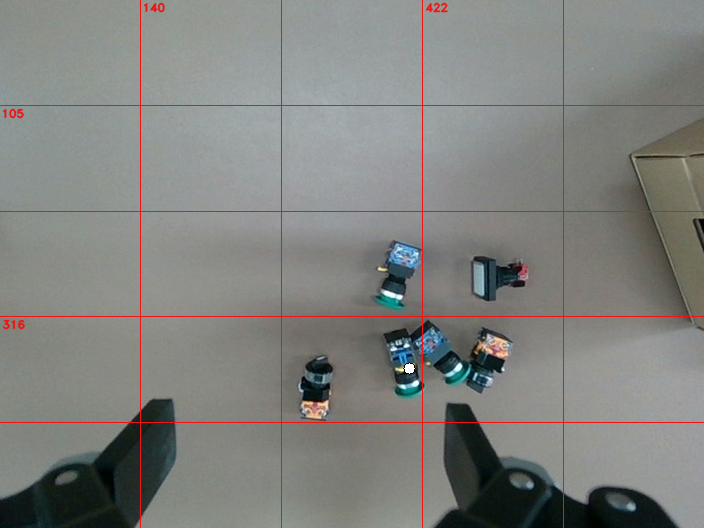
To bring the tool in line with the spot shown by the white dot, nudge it right.
